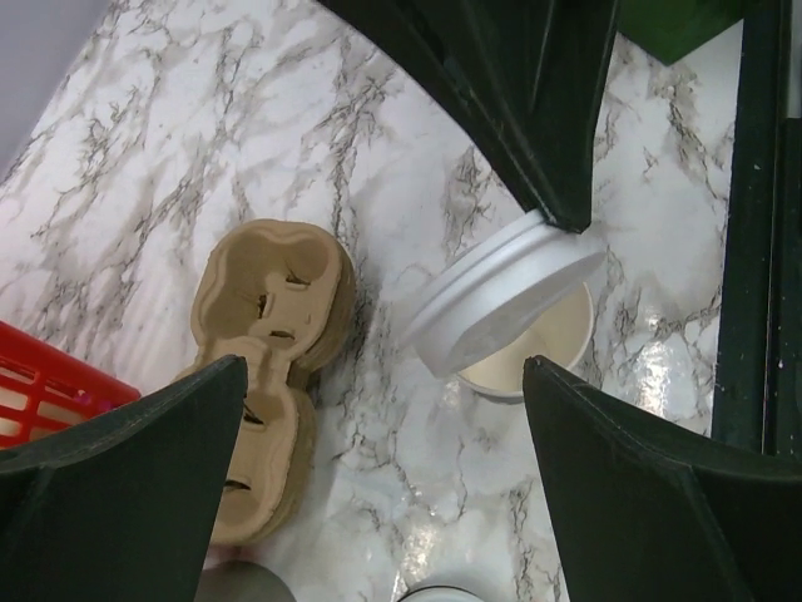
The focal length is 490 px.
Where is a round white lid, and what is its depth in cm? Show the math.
Position in the image: (491, 294)
Edges: (417, 351), (570, 233)
Span in the image = √((570 - 417)² + (351 - 233)²) = 193 px
Physical span ≈ 6.2 cm
Depth = focal length · physical span / span in the image = 490 · 6.2 / 193 = 15.7 cm
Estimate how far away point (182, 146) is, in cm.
49.9
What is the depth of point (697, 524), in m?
0.062
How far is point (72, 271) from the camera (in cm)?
46.7
